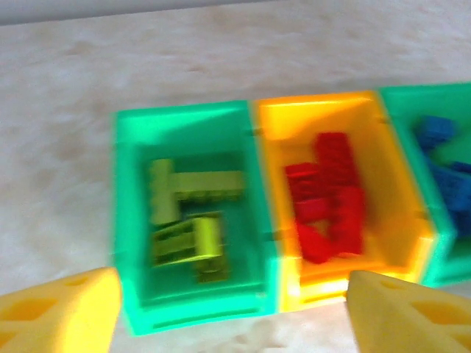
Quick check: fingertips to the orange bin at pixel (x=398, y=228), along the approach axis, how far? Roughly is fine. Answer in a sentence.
The approach depth from the fingertips to the orange bin is about 136 millimetres.

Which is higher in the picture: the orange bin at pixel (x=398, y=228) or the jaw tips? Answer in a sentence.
The orange bin at pixel (x=398, y=228) is higher in the picture.

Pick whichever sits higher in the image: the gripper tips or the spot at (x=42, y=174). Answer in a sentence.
The spot at (x=42, y=174) is higher in the image.

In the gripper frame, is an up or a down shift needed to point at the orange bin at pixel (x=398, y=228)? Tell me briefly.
Move the gripper down.

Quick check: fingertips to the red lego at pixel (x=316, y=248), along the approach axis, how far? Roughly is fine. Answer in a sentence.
The approach depth from the fingertips to the red lego at pixel (x=316, y=248) is about 136 millimetres.

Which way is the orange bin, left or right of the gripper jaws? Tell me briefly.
The orange bin is positioned to the gripper's right.

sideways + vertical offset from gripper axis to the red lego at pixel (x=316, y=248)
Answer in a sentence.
The gripper should go 75 millimetres to the right and 97 millimetres down.

